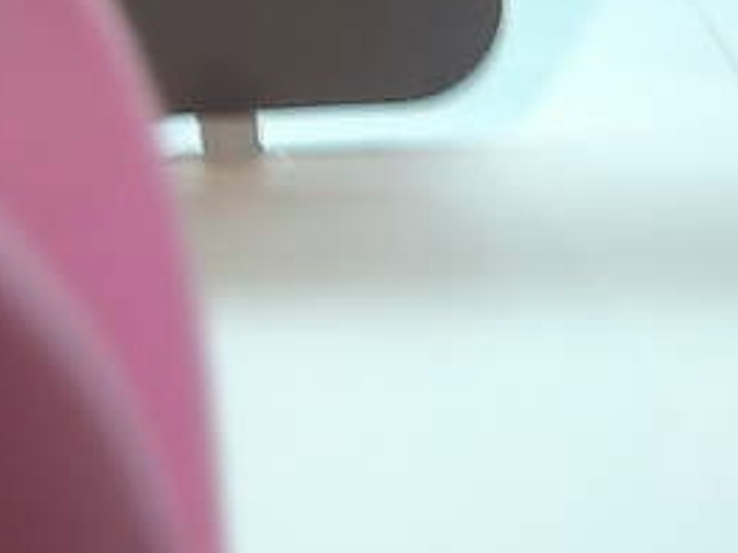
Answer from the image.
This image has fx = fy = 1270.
[request] Is it pixel (380, 144) or pixel (528, 531) that's farther from the camera?
[reply] Pixel (380, 144)
[request] what depth is pixel (172, 91) at
[reply] Roughly 0.47 metres
[request] I need to know if pixel (559, 96) is closer than 0.3 metres to the camera.
[reply] No
